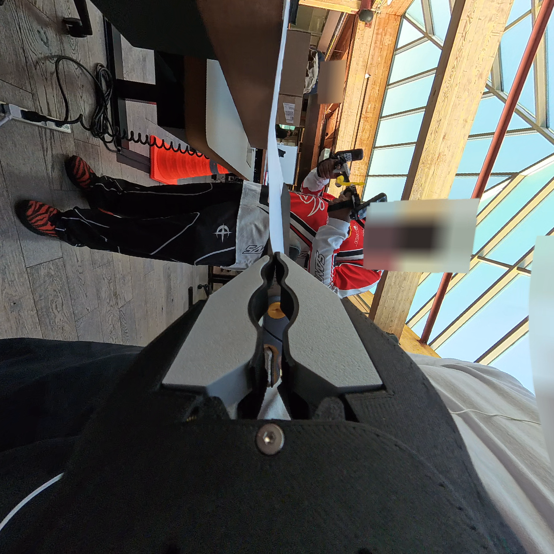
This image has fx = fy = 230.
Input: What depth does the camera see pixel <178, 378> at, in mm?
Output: 67
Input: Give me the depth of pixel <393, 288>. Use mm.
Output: 3822
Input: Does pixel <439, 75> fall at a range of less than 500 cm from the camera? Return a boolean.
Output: true
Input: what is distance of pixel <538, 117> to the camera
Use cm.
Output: 450.9
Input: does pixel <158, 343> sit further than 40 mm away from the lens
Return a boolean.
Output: true
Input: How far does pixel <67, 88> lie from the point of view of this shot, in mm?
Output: 960
